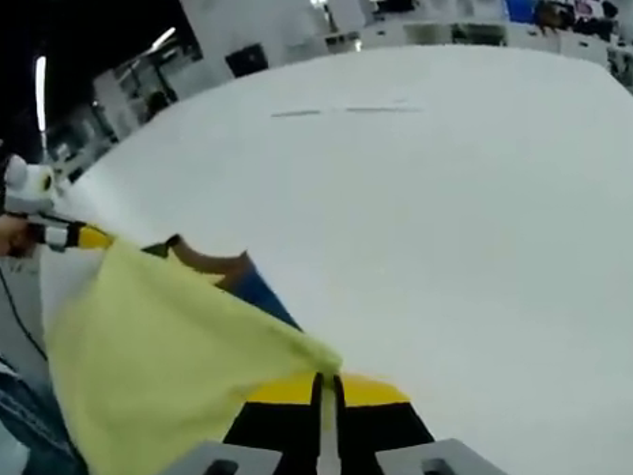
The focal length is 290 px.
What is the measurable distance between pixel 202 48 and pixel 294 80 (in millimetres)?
2972

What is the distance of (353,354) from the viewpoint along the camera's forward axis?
14.9 centimetres

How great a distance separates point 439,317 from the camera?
147mm

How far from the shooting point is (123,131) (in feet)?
14.281

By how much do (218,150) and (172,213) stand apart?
17.3 centimetres

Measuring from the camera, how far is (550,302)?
0.405 ft

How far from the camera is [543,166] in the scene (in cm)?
20.2

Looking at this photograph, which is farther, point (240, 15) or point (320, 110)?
point (240, 15)

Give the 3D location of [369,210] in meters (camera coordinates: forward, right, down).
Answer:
(0.233, 0.043, -0.022)

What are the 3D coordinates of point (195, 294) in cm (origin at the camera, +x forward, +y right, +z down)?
(20.7, -9.4, 4.4)

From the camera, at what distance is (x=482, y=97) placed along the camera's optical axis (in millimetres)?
342

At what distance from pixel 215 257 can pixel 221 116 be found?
600mm

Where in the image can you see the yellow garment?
[164,350]

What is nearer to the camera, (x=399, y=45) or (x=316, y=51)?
(x=399, y=45)

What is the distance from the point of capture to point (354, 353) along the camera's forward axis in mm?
149

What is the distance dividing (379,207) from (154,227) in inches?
11.82

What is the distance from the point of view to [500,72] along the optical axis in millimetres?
415

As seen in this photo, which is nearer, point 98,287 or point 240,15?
point 98,287
